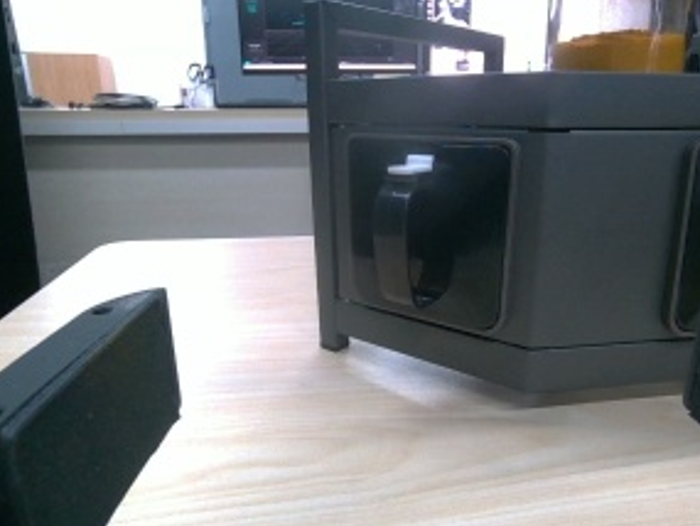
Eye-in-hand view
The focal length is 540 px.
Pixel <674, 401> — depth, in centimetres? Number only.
24.1
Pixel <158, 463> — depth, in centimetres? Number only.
21.0
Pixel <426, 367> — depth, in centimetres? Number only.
28.1
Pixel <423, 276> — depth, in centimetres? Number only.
23.1
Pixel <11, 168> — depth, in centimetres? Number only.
124.3
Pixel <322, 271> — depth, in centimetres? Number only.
28.0
